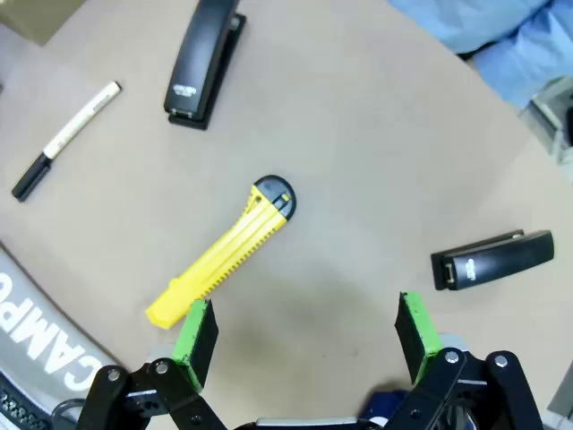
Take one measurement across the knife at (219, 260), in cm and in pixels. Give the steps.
Actual span ≈ 14.5 cm
Edges: (163, 328), (287, 182)
Apparent span = √((287 − 163)² + (328 − 182)²) = 192 px
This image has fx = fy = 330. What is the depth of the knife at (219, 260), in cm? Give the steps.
Depth = focal length × actual span ÷ apparent span = 330 × 14.5 ÷ 192 = 24.9 cm
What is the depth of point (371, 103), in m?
0.269
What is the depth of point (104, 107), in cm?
24.2
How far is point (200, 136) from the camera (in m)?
0.249
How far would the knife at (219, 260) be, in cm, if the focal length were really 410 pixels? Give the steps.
Depth = focal length × actual span ÷ apparent span = 410 × 14.5 ÷ 192 = 31.0 cm
